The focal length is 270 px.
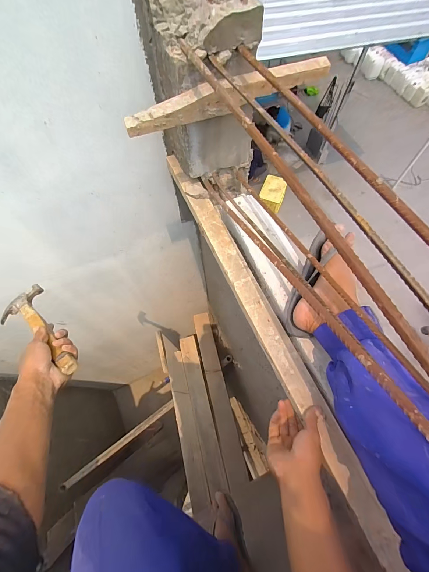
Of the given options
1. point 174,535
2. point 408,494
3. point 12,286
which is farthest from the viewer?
point 12,286

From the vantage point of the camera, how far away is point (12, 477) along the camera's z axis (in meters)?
0.324

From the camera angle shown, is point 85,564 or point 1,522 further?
point 85,564

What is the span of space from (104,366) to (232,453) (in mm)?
1303

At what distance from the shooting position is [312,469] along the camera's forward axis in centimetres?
41.2

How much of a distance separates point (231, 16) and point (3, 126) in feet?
1.580

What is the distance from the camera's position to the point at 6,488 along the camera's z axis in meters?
0.313

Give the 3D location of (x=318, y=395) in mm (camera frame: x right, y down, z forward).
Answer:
(199, 210, 531)

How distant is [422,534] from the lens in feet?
1.024

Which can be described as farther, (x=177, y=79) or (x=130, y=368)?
(x=130, y=368)

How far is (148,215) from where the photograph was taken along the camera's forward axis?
93.4 centimetres

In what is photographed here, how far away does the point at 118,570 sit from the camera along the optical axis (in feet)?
1.340

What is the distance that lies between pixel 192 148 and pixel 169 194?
0.926 ft

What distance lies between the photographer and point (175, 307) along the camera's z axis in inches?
72.22

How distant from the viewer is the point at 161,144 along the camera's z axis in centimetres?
71.6

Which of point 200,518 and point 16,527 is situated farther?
point 200,518

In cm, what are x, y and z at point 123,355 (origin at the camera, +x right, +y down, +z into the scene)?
(-74.2, 55.9, 223.6)

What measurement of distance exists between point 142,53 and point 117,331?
5.807 ft

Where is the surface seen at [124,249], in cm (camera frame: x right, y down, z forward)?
(-34.4, -14.0, 104.3)

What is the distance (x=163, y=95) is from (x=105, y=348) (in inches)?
76.27

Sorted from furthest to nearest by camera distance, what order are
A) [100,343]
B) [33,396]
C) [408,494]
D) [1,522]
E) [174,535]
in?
[100,343] > [174,535] > [33,396] > [408,494] > [1,522]

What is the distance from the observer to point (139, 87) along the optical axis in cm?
57.8

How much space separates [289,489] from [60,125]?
803 mm
